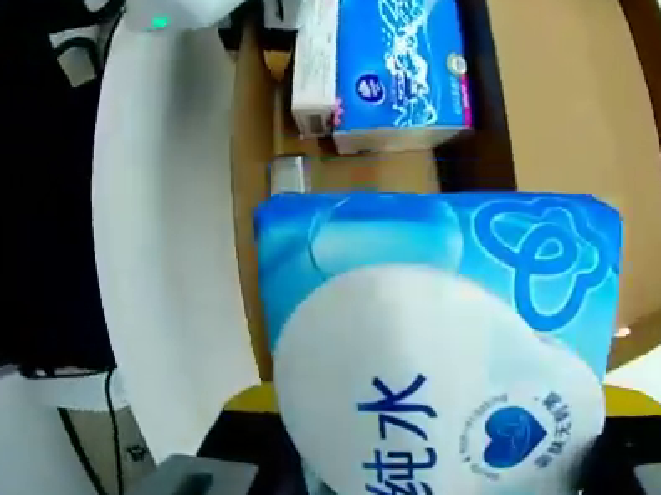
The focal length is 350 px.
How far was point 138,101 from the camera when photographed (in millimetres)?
289

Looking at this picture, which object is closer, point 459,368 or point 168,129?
point 459,368

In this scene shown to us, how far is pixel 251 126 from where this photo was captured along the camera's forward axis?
0.708 feet

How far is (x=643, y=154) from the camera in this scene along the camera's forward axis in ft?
0.574

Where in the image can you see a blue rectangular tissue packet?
[397,62]

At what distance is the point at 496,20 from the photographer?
173 millimetres

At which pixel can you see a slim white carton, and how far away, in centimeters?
[313,71], 20.7 centimeters

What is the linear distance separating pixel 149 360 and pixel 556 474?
32.2 cm

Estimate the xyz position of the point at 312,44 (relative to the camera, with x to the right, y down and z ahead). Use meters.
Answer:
(-0.020, -0.132, 0.207)

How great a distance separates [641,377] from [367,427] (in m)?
0.379

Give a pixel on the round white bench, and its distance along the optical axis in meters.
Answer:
(164,253), 0.285 meters

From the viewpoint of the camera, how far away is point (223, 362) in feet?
0.920

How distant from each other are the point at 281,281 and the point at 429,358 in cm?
3.7

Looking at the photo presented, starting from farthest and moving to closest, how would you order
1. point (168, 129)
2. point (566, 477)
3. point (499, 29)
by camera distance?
point (168, 129), point (499, 29), point (566, 477)

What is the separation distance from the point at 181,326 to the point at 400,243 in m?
0.265

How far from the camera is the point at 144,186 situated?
0.287 m

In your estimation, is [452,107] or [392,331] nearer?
[392,331]

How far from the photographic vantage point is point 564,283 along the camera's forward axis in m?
0.065

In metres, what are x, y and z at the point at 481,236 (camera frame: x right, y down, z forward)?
(0.032, -0.002, 0.070)

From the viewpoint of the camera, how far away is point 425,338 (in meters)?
0.064

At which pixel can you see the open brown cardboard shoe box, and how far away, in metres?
(556, 121), 0.174 metres
